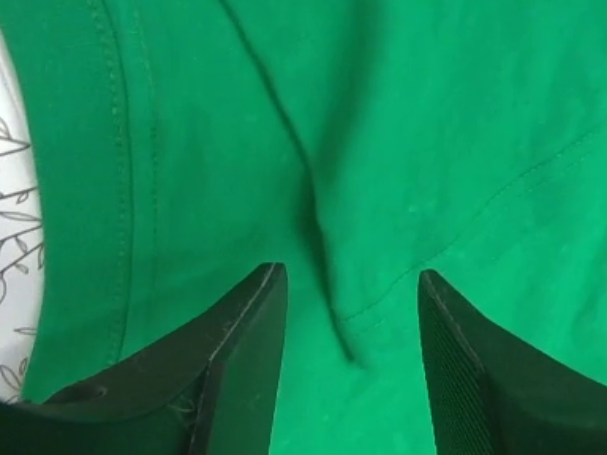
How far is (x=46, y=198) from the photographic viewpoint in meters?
0.142

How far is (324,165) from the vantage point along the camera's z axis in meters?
0.168

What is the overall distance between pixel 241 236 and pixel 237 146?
0.96 inches

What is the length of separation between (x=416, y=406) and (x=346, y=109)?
0.384 feet

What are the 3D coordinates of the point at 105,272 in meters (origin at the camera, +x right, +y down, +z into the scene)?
(-0.047, 0.011, 0.153)

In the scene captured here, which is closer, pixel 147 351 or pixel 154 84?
pixel 147 351

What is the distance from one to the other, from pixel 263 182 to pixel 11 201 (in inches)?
2.29

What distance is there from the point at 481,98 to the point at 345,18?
2.05 inches

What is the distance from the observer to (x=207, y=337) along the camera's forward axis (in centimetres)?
10.0

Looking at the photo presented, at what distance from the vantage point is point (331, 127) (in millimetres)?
165

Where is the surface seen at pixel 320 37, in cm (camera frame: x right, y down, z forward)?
(0.4, -4.8, 15.5)

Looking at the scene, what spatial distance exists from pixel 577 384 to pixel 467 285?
13.3 cm

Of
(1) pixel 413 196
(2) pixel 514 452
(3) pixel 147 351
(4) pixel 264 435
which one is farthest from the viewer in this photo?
(1) pixel 413 196

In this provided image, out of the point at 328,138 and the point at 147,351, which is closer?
the point at 147,351

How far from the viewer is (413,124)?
175 mm

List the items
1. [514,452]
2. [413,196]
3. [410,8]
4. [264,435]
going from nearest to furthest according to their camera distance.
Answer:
[514,452], [264,435], [410,8], [413,196]

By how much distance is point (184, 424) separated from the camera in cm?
6.8

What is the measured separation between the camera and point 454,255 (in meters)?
0.201

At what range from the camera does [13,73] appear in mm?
131

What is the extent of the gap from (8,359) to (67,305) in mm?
18

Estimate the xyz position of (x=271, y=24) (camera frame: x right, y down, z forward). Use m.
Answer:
(-0.008, -0.049, 0.148)

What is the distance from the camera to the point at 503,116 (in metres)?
0.188

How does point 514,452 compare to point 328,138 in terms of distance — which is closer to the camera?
point 514,452
